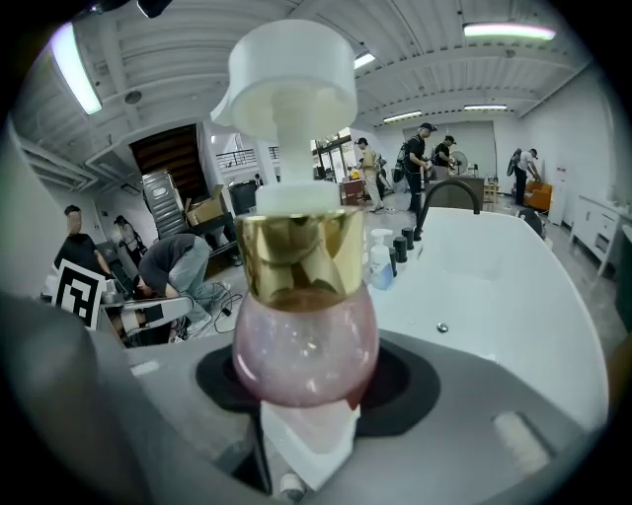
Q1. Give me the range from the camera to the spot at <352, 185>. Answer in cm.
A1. Its depth is about 449.9cm.

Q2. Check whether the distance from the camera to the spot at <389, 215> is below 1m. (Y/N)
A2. N

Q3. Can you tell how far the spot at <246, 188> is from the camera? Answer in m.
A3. Depth: 2.694m.

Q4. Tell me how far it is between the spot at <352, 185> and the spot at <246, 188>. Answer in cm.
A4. ~321.7cm

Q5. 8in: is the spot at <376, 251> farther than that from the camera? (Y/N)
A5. Y

